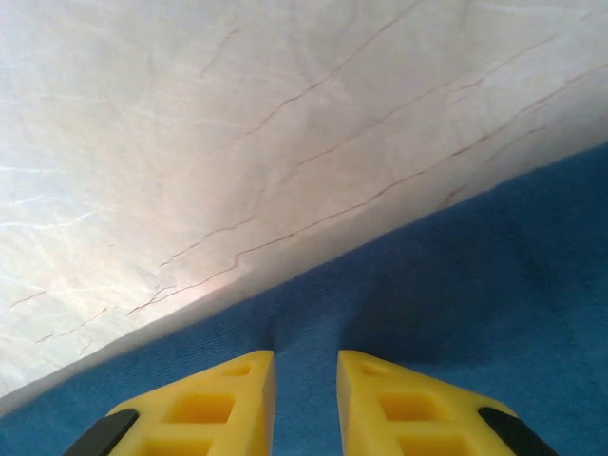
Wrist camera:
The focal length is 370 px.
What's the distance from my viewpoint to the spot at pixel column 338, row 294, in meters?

0.091m.

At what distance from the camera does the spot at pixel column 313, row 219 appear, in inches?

3.5in.

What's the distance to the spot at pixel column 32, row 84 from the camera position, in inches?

3.5in.

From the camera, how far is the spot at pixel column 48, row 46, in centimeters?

8.4cm.

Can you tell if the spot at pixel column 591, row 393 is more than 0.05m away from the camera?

Yes.

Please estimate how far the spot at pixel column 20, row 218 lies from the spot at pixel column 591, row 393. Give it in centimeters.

16.2cm.

